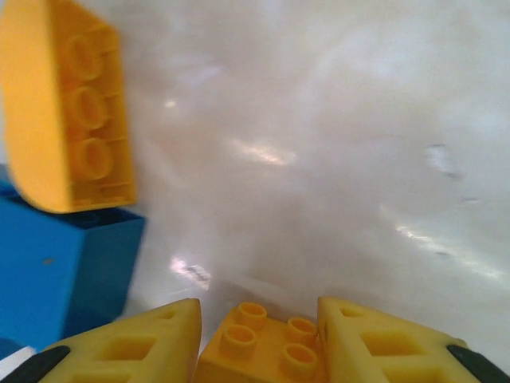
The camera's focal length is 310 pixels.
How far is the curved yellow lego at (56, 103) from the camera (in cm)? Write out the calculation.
Physical size ≈ 3.6 cm
Endpoints: (5, 109), (123, 97)
Size in the image = √((123 - 5)² + (109 - 97)²) = 119 px
Distance from the camera = focal length × physical size / size in the image = 310 × 3.6 / 119 = 9.4 cm
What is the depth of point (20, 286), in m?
0.090
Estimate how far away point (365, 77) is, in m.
0.096
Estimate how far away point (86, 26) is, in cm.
9.6
